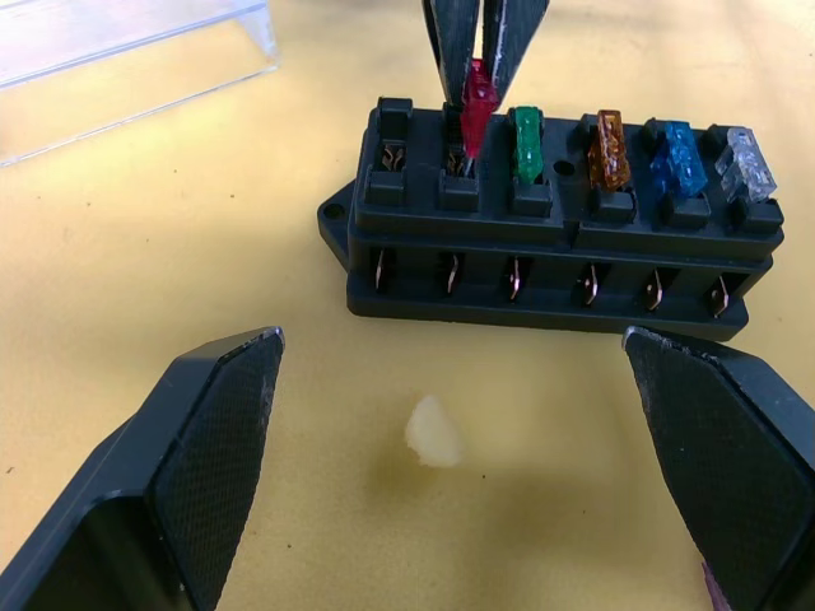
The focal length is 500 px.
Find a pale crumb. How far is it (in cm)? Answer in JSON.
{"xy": [433, 430], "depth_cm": 11.1}
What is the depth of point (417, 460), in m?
0.11
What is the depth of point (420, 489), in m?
0.10
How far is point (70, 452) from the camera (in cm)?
10.6
